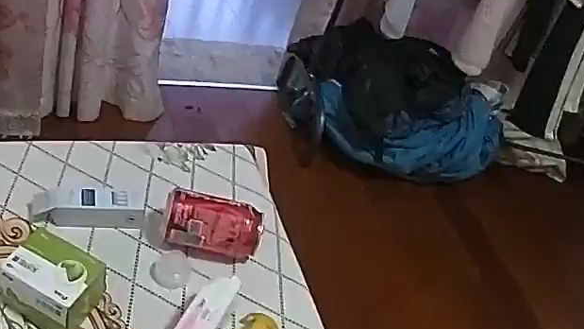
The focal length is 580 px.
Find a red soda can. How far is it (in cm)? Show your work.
Position in the image: (201, 222)
Endpoints: (166, 214), (260, 236)
Size in the image = sqrt((260 - 166)**2 + (236 - 214)**2) = 97 px
True size ~ 10.7 cm
Distance from the camera = focal length * true size / size in the image = 580 * 10.7 / 97 = 64.0 cm
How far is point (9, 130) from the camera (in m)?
1.374
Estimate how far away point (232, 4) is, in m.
2.257
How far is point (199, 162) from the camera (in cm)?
78.2
